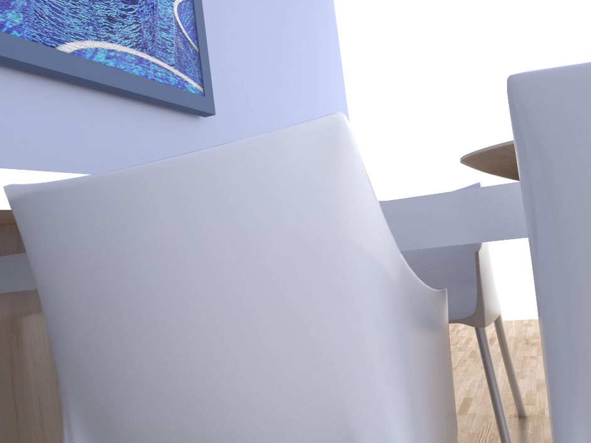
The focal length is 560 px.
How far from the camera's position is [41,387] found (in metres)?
1.07

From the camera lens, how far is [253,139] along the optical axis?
494 mm

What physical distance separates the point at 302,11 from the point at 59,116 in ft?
7.21

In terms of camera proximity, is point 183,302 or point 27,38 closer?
point 183,302

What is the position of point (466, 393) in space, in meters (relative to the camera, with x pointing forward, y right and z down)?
(2.20, 0.67, 0.67)

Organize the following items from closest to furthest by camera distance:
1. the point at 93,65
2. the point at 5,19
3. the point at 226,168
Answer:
1. the point at 226,168
2. the point at 5,19
3. the point at 93,65

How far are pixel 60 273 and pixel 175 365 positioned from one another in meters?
0.17

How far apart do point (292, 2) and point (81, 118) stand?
6.52 feet

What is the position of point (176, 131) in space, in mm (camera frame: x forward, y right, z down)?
(2029, -433, -327)

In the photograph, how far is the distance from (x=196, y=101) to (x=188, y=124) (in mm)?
105

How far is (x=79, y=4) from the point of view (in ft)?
5.11

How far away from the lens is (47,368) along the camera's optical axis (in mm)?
1065

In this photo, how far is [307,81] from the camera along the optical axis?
3291mm

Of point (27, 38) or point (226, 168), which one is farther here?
point (27, 38)

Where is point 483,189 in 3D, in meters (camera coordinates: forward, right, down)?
(0.68, 0.23, -0.04)

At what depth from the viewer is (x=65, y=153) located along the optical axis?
1539 mm

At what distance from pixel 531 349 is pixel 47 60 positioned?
2459 millimetres

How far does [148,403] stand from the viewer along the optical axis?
1.89 feet

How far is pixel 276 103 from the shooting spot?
9.38 feet

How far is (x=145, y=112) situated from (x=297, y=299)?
152cm

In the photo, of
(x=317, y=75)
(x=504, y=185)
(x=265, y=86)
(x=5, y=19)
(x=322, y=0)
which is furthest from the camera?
(x=322, y=0)

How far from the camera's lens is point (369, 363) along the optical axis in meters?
0.53

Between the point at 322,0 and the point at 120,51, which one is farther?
the point at 322,0
